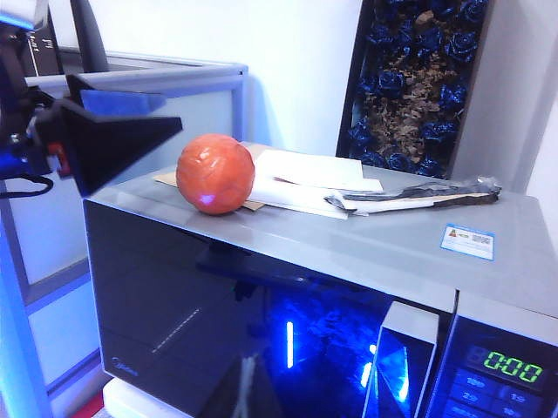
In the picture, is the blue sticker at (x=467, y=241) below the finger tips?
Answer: No
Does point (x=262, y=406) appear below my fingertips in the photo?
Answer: Yes
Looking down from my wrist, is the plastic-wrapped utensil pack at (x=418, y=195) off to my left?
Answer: No
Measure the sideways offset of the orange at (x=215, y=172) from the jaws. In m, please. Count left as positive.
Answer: +0.058
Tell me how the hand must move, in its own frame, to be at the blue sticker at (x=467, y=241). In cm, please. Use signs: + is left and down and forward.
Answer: -17.9, +14.4, +24.8
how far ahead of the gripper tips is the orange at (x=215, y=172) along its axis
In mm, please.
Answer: 255
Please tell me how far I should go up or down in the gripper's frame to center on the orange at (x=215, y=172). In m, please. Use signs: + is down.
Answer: +0.077
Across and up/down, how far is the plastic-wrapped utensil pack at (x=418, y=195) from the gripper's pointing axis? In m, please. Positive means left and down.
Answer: -0.155, +0.144
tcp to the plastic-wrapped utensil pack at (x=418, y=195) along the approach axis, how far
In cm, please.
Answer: 33.6
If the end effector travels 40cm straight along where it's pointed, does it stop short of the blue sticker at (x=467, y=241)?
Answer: No
